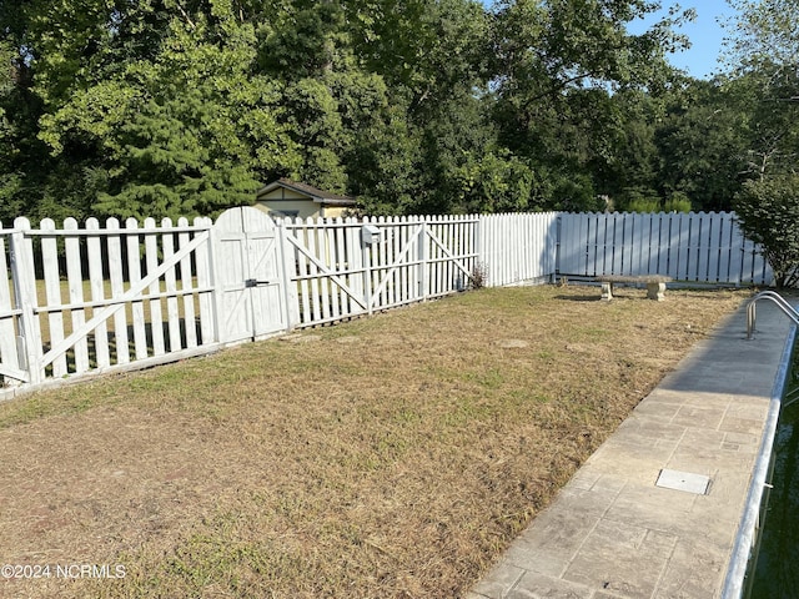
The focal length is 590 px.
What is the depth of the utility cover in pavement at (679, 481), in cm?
378.1
